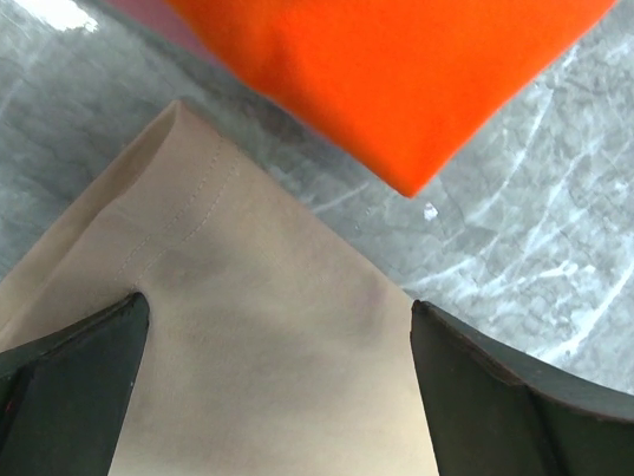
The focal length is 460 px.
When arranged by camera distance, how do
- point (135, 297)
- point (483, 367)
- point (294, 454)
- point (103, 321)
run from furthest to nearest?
point (294, 454) > point (135, 297) > point (103, 321) > point (483, 367)

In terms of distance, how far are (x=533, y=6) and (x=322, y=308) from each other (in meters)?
0.118

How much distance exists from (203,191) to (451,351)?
0.284ft

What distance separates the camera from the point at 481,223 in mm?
206

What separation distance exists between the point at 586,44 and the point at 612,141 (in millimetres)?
52

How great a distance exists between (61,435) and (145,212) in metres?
0.068

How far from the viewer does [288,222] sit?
0.536 feet

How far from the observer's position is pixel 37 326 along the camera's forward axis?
135 millimetres

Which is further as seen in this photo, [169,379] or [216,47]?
[169,379]

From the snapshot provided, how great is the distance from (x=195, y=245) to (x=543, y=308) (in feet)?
0.615

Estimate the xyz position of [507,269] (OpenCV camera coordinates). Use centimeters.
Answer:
(9.0, 1.5, 22.3)

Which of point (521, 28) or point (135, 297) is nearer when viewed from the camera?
point (521, 28)

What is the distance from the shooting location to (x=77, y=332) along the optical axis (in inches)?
4.16

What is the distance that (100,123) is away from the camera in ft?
0.424

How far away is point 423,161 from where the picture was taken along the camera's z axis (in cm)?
12.5

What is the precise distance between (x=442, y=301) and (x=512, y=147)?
2.87 inches

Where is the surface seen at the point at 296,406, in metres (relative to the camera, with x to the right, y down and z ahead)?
(-0.009, 0.072, 0.194)

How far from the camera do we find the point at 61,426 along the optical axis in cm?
9.4

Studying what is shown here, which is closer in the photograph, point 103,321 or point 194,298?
point 103,321

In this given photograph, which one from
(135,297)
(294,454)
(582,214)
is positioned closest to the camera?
(135,297)

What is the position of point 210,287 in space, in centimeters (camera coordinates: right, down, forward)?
(-3.7, 1.7, 15.9)

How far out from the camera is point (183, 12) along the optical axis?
89 millimetres

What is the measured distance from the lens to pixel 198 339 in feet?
0.540
